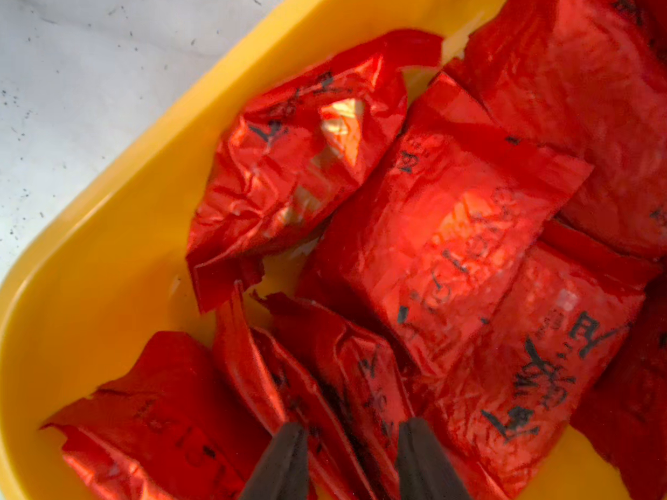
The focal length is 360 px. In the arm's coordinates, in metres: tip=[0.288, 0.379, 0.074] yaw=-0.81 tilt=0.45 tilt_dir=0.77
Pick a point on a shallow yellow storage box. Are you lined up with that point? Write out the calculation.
Shallow yellow storage box: at (108, 231)
Spot straight below the gripper: (352, 426)
Error right in the picture ≈ -0.061 m
Error up in the picture ≈ 0.050 m
Picture right, in the arm's axes = (cos(yaw), sin(yaw)) = (cos(-0.81), sin(-0.81)) = (0.689, -0.724)
Picture up, in the arm's axes = (-sin(yaw), cos(yaw)) = (0.724, 0.689)
Move = error right × picture right + error up × picture up = -0.061 × (0.689, -0.724) + 0.050 × (0.724, 0.689) = (-0.006, 0.079) m
Goal = tip + move = (0.288, 0.379) + (-0.006, 0.079) = (0.282, 0.458) m
Distance to move = √((-0.006)² + 0.079²) = 0.079 m
Lined up (within 0.02 m)? 0.079 ≥ 0.02, so no
